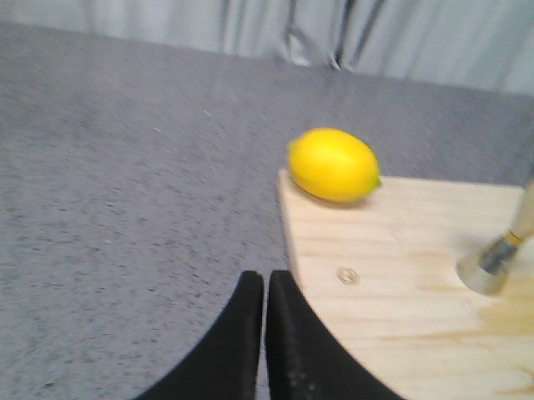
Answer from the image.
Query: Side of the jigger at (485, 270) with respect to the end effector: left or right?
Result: My answer: right.
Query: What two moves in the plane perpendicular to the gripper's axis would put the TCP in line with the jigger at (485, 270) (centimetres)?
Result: Move the gripper 18 centimetres right and 11 centimetres down.
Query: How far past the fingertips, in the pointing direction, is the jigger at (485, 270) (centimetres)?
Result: Estimated 19 centimetres.
